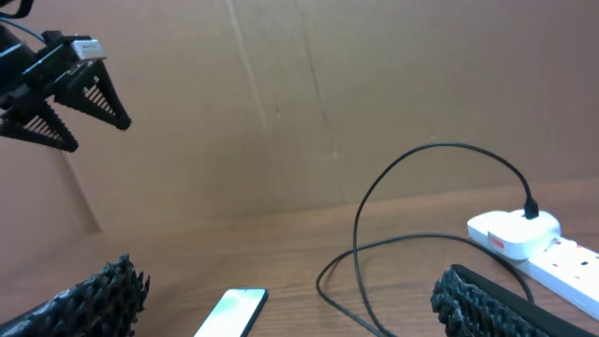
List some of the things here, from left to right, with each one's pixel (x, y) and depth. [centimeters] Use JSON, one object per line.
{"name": "smartphone", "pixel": [234, 315], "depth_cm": 41.5}
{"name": "white charger plug", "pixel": [516, 237], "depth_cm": 33.9}
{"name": "white power strip", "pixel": [569, 270], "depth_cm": 31.1}

